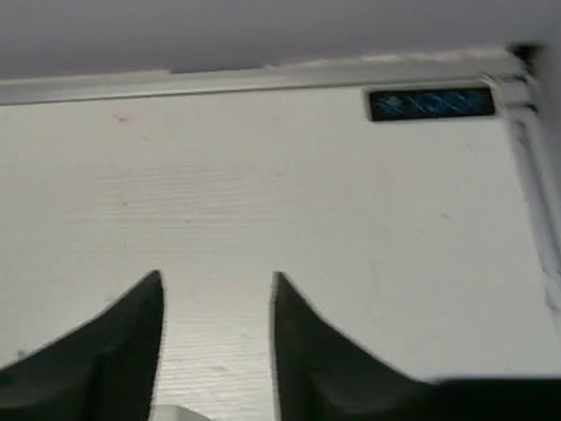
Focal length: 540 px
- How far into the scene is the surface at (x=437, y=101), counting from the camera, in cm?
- approx. 47.1 cm
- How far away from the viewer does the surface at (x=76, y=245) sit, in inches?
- approx. 16.2 in
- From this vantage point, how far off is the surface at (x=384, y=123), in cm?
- approx. 46.1 cm
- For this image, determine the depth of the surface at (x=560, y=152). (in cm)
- approx. 47.7 cm
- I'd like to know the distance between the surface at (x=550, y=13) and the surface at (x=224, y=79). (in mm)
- approx. 280 mm
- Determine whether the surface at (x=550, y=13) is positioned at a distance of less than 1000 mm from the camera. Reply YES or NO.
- YES
